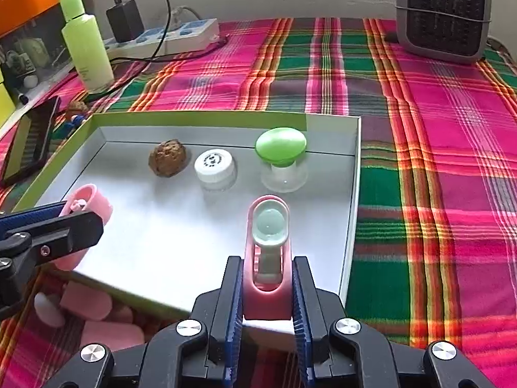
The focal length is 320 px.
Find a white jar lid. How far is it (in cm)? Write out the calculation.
Location: (215, 164)
Edges: (195, 171), (233, 161)
Size in pixels = √((233 − 195)² + (171 − 161)²) = 39 px
True size ≈ 2.7 cm
Distance from the camera = focal length × true size / size in pixels = 320 × 2.7 / 39 = 22.2 cm
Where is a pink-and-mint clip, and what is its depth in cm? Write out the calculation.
Location: (266, 263)
Edges: (244, 257), (291, 258)
Size in pixels = √((291 − 244)² + (258 − 257)²) = 47 px
True size ≈ 1.8 cm
Distance from the camera = focal length × true size / size in pixels = 320 × 1.8 / 47 = 12.3 cm
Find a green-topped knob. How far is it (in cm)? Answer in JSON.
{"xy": [278, 147], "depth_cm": 19.6}
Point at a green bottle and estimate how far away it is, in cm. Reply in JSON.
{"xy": [82, 36], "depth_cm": 32.7}
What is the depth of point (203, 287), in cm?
17.2
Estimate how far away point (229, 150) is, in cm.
24.7
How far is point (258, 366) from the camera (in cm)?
13.9
